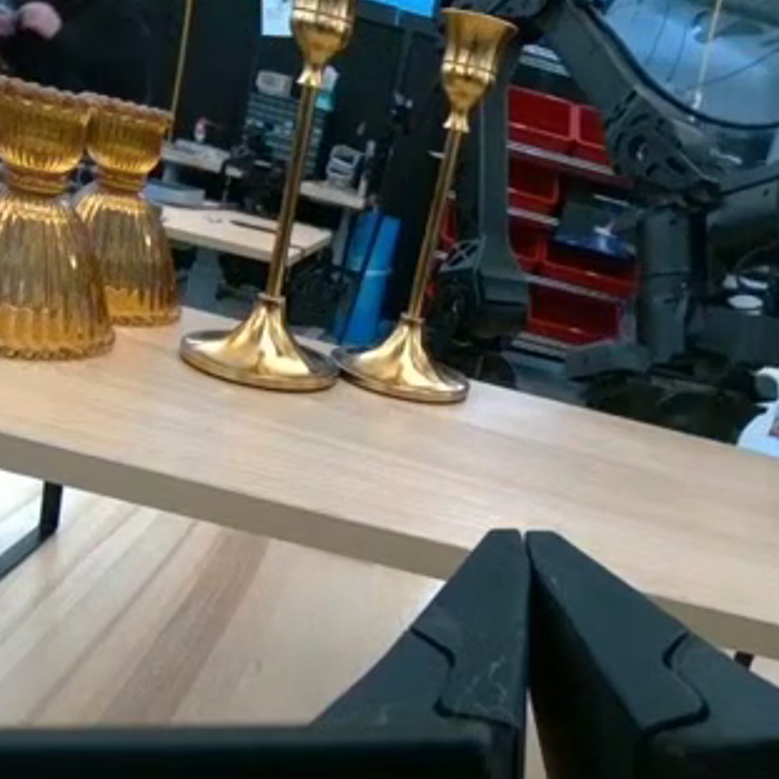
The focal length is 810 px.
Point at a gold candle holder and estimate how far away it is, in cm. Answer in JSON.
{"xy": [13, 296], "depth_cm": 28.8}
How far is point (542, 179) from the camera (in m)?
4.711
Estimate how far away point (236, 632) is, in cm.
41.4
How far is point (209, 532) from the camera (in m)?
0.507
